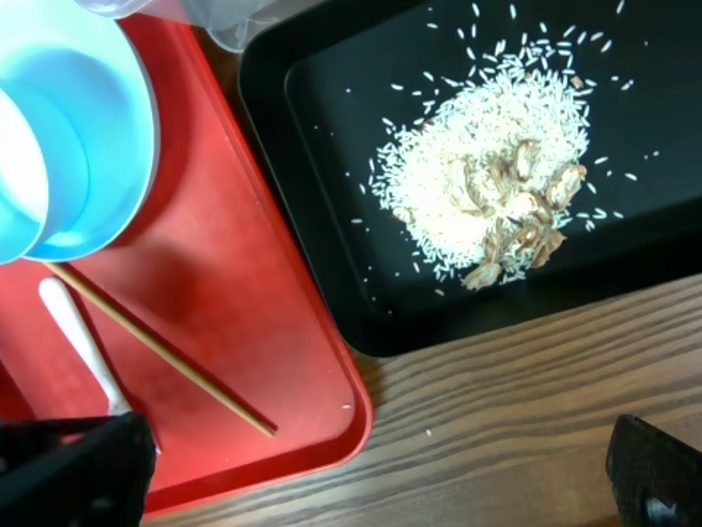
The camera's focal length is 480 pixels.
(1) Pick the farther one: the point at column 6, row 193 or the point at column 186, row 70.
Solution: Measured from the camera, the farther of the point at column 6, row 193 and the point at column 186, row 70 is the point at column 6, row 193.
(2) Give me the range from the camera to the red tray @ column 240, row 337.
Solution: The depth of the red tray @ column 240, row 337 is 33.9 cm.
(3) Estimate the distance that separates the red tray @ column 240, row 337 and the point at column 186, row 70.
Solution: In the real scene, the red tray @ column 240, row 337 and the point at column 186, row 70 are separated by 17.7 cm, point to point.
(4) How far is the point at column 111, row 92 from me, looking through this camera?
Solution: Seen from the camera, the point at column 111, row 92 lies at a depth of 30.3 cm.
